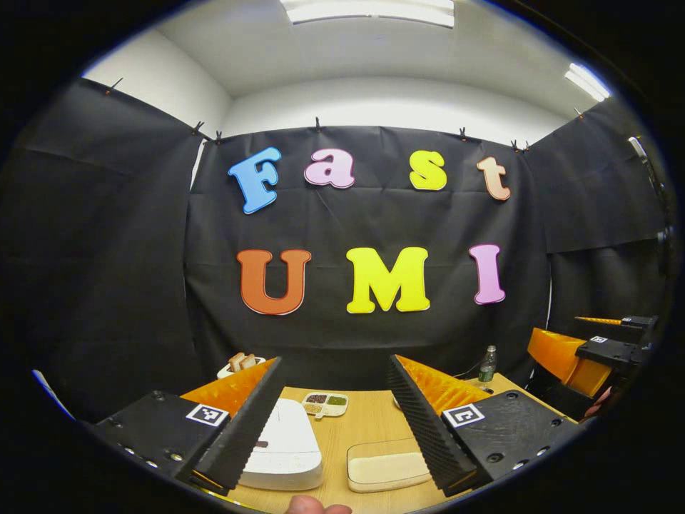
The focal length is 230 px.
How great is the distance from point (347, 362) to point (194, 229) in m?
0.895

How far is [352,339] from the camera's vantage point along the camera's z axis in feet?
2.716

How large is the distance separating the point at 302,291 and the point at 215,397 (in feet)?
2.610

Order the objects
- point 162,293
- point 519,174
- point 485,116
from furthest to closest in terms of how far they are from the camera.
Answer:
point 485,116 → point 519,174 → point 162,293

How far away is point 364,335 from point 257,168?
3.101 ft

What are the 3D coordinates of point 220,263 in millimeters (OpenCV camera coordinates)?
(-505, 27, 850)

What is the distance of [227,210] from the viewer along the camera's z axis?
90.0 cm

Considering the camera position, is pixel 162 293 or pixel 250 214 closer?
pixel 162 293

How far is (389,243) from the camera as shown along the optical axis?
893 millimetres

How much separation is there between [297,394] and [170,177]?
112.8 cm

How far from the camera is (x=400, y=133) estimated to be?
2.990 feet

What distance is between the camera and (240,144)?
3.052 ft

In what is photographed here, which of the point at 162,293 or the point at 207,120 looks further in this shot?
the point at 207,120

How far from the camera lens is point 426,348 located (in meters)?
0.817

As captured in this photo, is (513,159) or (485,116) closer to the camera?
(513,159)

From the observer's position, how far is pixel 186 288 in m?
0.793

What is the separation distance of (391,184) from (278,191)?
481 mm

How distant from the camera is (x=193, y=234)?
2.712 ft

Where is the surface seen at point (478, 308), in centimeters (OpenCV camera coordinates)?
(55.4, 23.5, 78.9)

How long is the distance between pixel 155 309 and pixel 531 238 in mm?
1560

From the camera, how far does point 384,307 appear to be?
2.815 ft

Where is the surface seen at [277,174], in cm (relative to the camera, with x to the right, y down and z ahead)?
(-28.7, -41.6, 92.4)

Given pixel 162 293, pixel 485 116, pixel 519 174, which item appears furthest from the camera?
pixel 485 116
